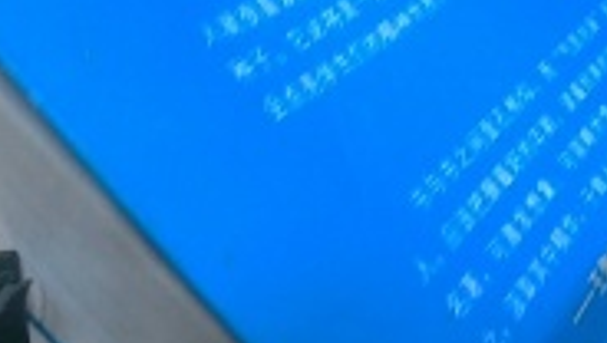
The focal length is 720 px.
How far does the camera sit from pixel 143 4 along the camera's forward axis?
76mm

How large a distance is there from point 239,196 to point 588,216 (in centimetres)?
5.8

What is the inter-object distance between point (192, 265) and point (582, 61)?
0.270ft

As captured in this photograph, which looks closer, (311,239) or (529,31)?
(311,239)

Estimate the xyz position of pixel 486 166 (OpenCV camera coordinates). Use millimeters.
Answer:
(26, -1, 100)

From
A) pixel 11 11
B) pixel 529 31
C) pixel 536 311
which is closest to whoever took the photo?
pixel 11 11

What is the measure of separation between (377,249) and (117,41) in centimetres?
3.8

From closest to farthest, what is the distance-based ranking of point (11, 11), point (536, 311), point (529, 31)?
1. point (11, 11)
2. point (536, 311)
3. point (529, 31)

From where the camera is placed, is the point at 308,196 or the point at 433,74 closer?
the point at 308,196

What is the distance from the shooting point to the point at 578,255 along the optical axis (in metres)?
0.099

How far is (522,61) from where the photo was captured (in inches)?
4.57

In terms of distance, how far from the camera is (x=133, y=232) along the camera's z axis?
0.074m

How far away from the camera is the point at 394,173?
0.303 ft

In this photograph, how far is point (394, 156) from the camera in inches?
3.69

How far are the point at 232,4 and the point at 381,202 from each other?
0.105 feet

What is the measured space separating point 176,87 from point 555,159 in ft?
0.202

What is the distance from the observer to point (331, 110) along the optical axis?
0.304 feet

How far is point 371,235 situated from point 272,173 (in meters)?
0.015

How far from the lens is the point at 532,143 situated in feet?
0.352

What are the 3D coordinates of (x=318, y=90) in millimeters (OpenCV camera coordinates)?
(2, -10, 94)

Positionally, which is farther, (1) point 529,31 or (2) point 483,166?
(1) point 529,31

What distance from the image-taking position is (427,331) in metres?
0.082

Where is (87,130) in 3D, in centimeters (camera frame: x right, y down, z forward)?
(-2.3, -0.4, 7.5)
